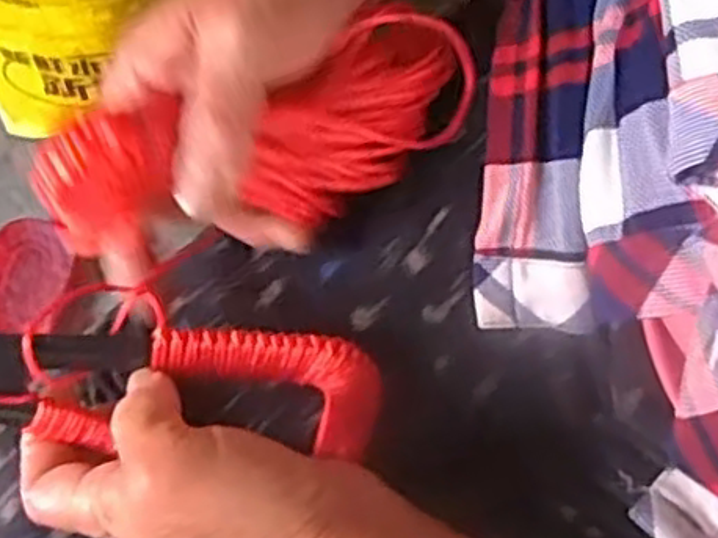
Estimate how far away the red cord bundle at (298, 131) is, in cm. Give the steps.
Endpoints: (49, 218), (476, 71)
Actual span: about 16.0 cm
Span in pixels = sqrt((476 - 49)^2 + (218 - 71)^2) = 452 px
Focal length: about 960 px
Distance from the camera = focal length * actual span / span in pixels = 960 * 16.0 / 452 = 34.0 cm
